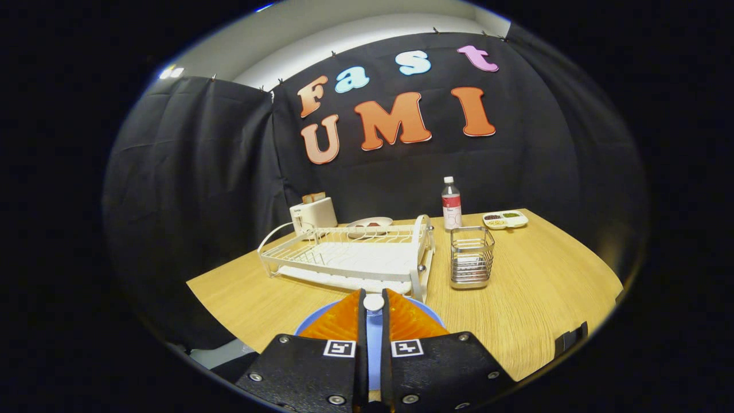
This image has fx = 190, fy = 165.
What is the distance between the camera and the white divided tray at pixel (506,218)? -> 51.1 cm
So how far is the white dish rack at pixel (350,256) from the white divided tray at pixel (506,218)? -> 51.5 cm
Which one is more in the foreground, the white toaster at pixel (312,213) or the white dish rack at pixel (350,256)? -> the white dish rack
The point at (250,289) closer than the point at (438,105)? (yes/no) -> yes
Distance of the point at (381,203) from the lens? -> 92.1 cm
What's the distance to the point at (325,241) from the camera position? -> 67.5 cm
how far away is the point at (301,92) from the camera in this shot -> 94.1 cm
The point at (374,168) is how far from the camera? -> 89.1 cm
